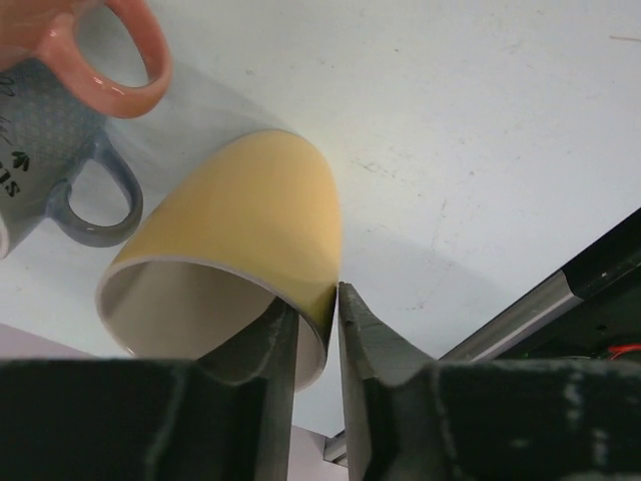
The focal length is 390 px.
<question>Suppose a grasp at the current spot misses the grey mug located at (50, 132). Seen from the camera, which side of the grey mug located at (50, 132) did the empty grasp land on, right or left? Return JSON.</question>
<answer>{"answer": "right"}</answer>
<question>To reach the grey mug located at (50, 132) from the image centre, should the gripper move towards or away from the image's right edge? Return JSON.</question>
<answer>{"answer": "away from"}</answer>
